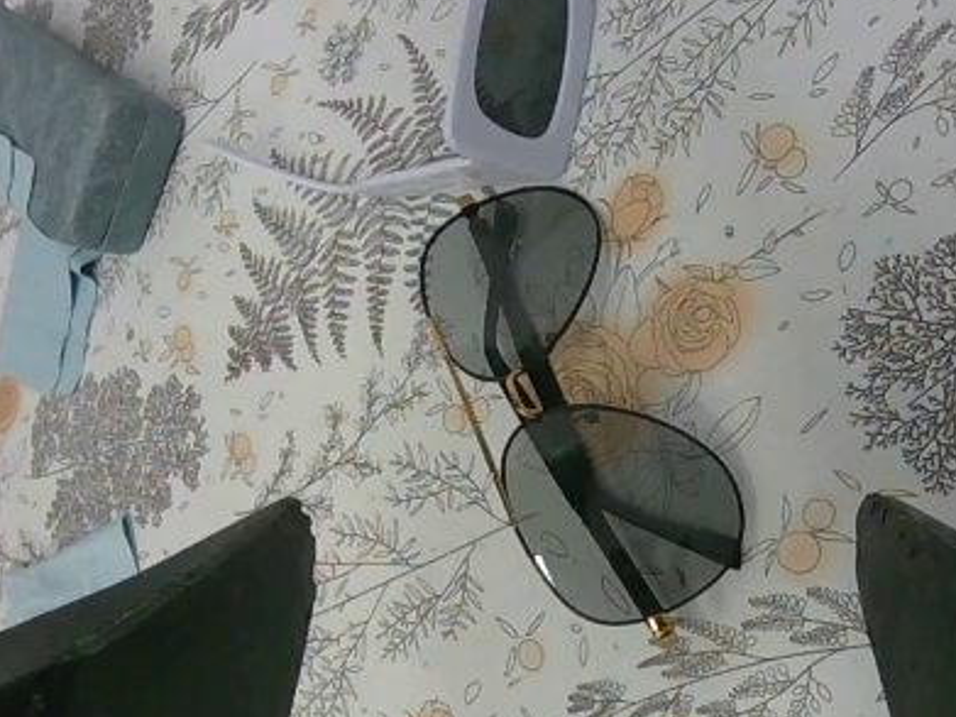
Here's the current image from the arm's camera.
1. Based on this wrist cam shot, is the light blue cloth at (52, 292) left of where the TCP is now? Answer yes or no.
yes
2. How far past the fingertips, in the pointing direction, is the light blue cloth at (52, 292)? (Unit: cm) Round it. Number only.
24
